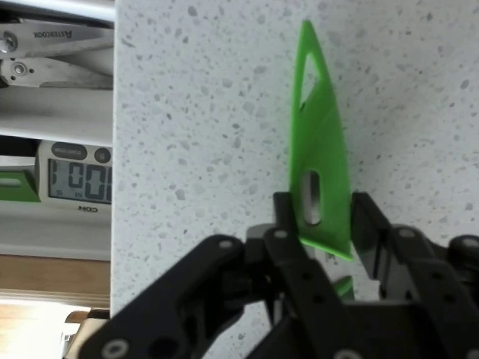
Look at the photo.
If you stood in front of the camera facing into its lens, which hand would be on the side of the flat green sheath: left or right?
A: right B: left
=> B
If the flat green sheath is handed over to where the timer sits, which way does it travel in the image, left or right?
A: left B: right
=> A
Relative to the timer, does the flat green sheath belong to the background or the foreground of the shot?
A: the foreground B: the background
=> A
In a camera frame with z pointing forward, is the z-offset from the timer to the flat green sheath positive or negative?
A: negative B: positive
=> A
